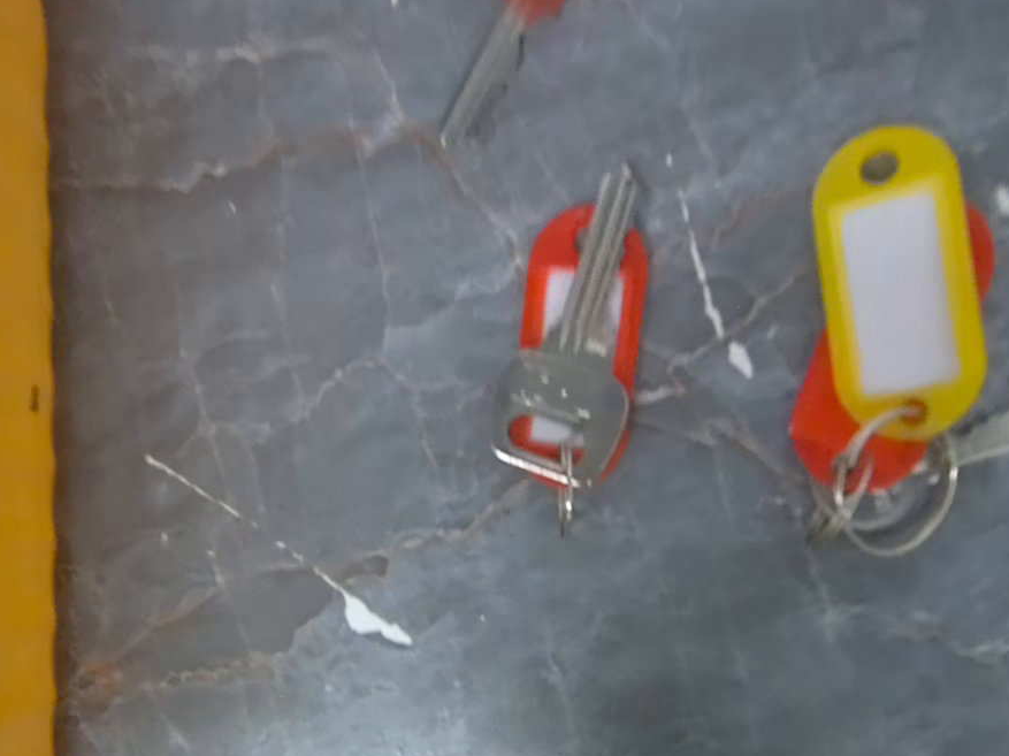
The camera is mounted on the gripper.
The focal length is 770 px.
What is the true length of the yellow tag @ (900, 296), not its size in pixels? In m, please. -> 0.050m.
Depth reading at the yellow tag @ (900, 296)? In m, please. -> 0.126m.
